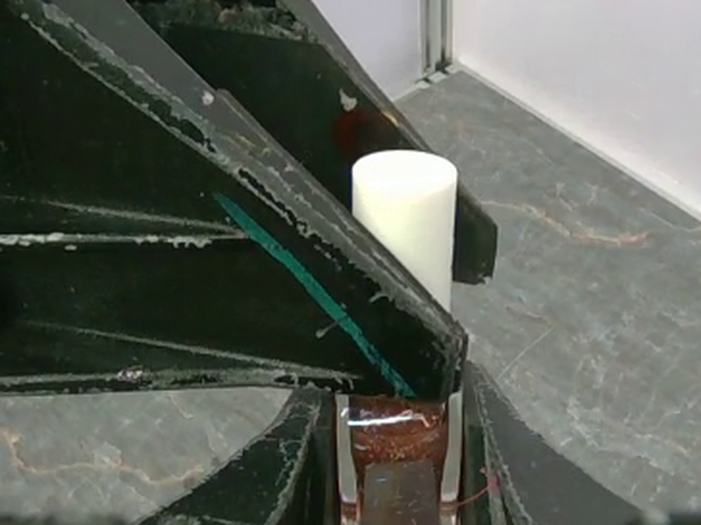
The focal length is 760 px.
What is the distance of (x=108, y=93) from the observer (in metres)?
0.10

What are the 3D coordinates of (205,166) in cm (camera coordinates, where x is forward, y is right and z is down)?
(10.1, -1.9, -1.3)

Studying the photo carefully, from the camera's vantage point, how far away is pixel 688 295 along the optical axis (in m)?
0.68

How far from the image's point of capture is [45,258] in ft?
0.37

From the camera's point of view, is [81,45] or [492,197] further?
[492,197]

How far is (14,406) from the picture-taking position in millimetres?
669

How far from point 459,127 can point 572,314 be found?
0.29 metres

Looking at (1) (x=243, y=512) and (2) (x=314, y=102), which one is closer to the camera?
(1) (x=243, y=512)

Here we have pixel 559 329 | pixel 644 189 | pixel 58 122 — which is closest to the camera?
pixel 58 122

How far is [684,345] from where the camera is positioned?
25.36 inches

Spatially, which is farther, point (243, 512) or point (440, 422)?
point (440, 422)

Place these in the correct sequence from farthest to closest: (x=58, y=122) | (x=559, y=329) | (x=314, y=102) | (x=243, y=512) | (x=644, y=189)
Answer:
1. (x=644, y=189)
2. (x=559, y=329)
3. (x=314, y=102)
4. (x=58, y=122)
5. (x=243, y=512)

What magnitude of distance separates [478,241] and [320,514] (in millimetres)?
70

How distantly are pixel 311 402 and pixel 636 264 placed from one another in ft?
2.14

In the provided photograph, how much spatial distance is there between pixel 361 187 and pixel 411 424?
0.04 m

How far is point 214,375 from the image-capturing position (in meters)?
0.12

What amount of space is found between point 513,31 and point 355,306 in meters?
0.84

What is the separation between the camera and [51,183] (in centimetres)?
10.9

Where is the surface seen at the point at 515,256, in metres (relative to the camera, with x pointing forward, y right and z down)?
(0.732, 0.163, -0.006)

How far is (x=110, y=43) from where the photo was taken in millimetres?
94

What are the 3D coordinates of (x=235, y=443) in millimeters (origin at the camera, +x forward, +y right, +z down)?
(623, -92, 148)

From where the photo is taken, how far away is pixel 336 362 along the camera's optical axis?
11.5 centimetres

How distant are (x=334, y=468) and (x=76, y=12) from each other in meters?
0.07
